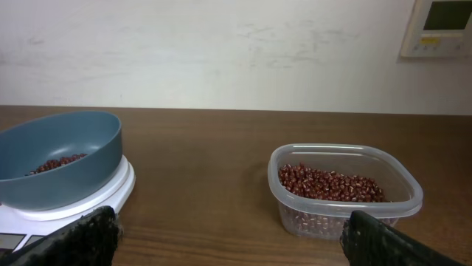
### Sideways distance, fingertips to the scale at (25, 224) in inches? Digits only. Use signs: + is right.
-9.8

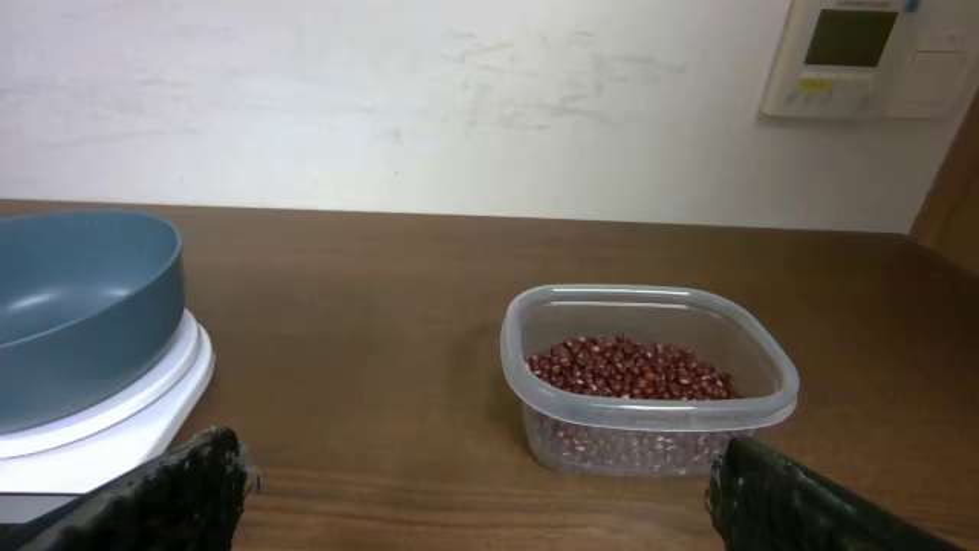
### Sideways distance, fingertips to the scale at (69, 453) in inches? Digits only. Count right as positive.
-8.8

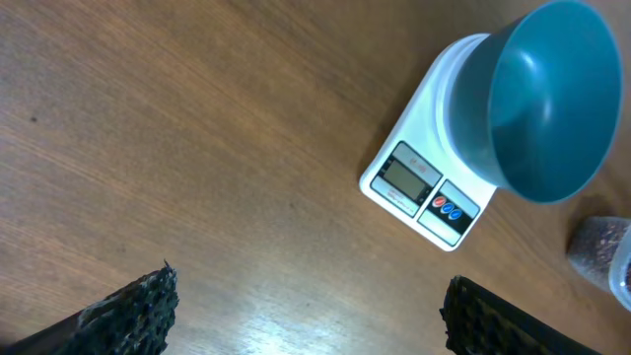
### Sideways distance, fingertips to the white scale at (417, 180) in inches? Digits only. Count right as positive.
4.1

